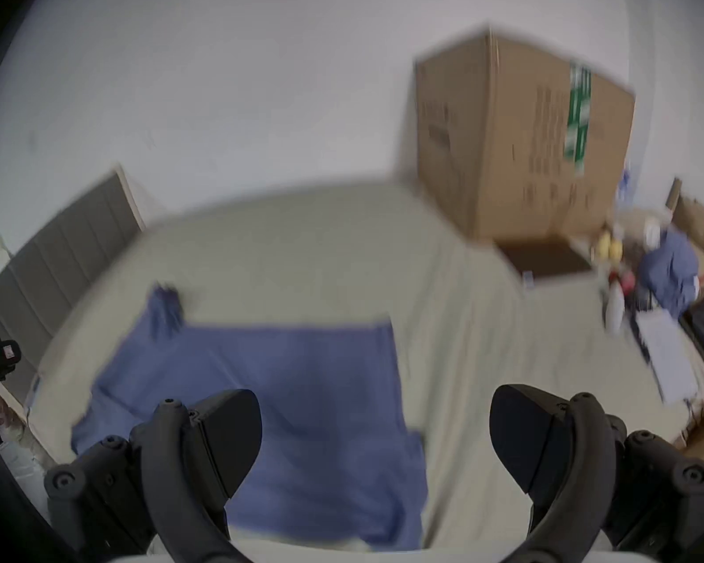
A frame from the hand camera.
From the look of it, the point at 429,373 is 0.362 m from the camera.
From the look of it, the point at 295,198 is 1.003 m from the camera.
From the look of it, the point at 463,256 is 0.582 m from the camera.
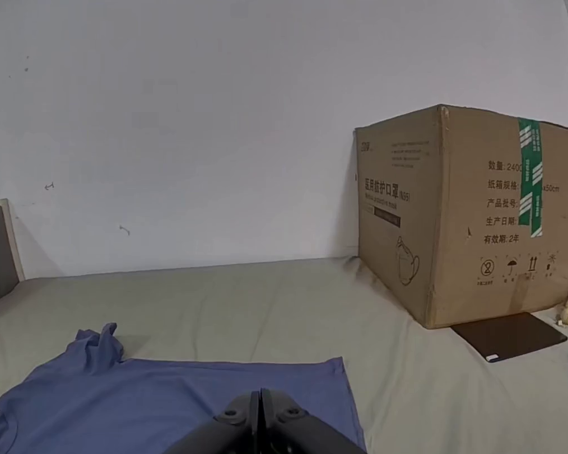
From the look of it, the point at 285,244 is 1.239 m from the camera.
From the look of it, the point at 386,213 is 0.937 m from the camera.
From the look of it, the point at 330,9 is 1.058 m from the camera.
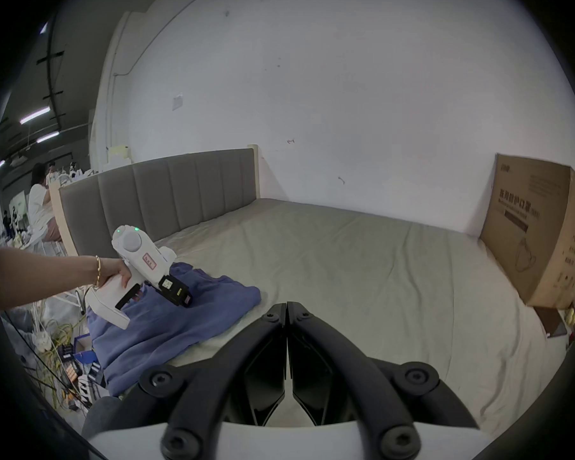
From the look of it, the point at 409,311 is 0.341 m from the camera.
From the look of it, the point at 337,190 is 1.033 m from the camera.
From the look of it, the point at 189,132 is 1.460 m from the camera.
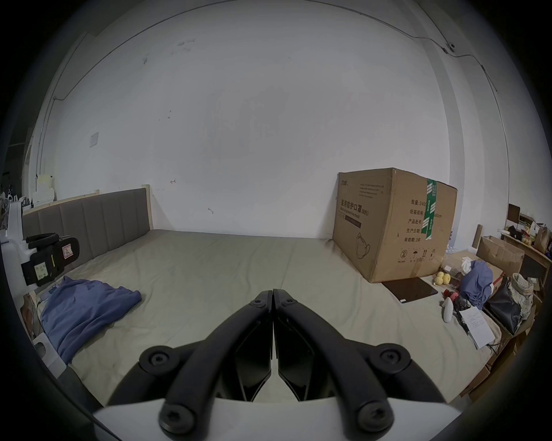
From the look of it, the point at 180,173 is 1.089 m from the camera.
From the look of it, the point at 353,169 is 1.088 m from the camera.
From the look of it, the point at 172,237 is 1.018 m from the camera.
